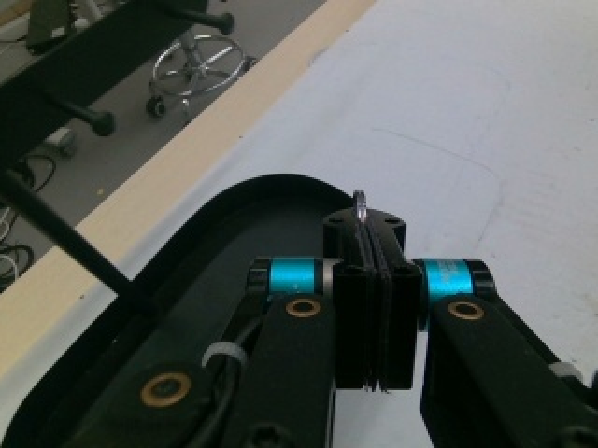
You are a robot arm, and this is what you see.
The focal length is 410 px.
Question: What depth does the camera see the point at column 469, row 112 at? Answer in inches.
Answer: Roughly 14.9in from the viewpoint.

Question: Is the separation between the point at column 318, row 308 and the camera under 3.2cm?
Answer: nope

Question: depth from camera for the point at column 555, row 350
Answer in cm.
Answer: It's about 25.0cm away.

